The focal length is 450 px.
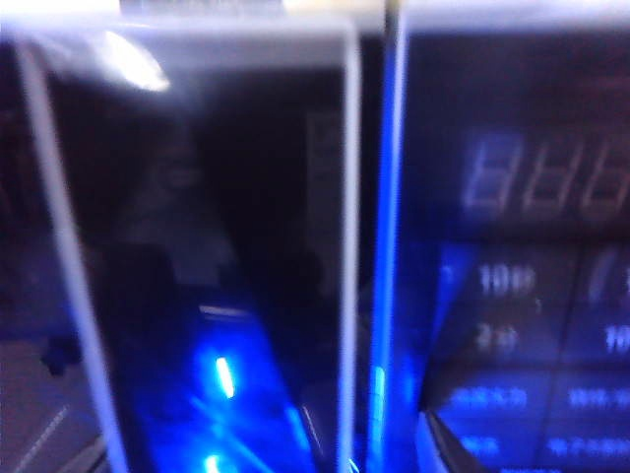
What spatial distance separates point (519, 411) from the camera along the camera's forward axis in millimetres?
103

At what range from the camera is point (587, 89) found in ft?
0.257

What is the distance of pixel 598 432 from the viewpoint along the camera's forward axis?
105 mm

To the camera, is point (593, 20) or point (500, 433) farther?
point (500, 433)

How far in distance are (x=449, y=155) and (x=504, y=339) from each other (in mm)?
42

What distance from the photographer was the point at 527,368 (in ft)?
0.323

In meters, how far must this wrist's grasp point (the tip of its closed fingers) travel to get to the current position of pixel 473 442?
0.048

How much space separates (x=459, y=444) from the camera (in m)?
0.085

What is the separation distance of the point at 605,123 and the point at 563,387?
0.189 feet

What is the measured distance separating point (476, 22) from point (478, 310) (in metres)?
0.055

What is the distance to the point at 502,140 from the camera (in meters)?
0.082

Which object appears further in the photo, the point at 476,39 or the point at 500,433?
the point at 500,433

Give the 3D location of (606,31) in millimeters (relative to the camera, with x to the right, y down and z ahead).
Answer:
(48, -34, 75)

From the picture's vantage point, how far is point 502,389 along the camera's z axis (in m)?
0.101

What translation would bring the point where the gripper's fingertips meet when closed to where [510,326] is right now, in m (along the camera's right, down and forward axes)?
(0.049, -0.018, -0.001)

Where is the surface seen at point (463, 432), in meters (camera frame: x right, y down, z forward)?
(0.033, 0.046, 0.105)

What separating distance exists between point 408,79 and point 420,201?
2.2cm

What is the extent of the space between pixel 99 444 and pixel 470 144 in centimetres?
8.6

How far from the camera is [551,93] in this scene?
79 mm

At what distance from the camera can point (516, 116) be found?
0.263 ft

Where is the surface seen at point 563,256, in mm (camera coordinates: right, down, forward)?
(48, 4, 89)
